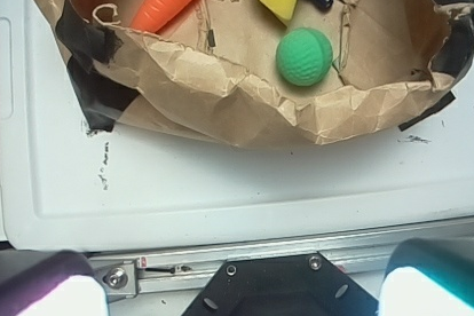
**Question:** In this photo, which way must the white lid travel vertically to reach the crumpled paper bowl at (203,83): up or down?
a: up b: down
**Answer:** a: up

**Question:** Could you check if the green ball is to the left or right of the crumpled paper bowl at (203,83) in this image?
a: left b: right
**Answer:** b: right

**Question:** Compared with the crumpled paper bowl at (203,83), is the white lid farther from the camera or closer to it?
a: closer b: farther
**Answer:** b: farther

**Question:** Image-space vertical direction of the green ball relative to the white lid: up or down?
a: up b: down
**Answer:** a: up

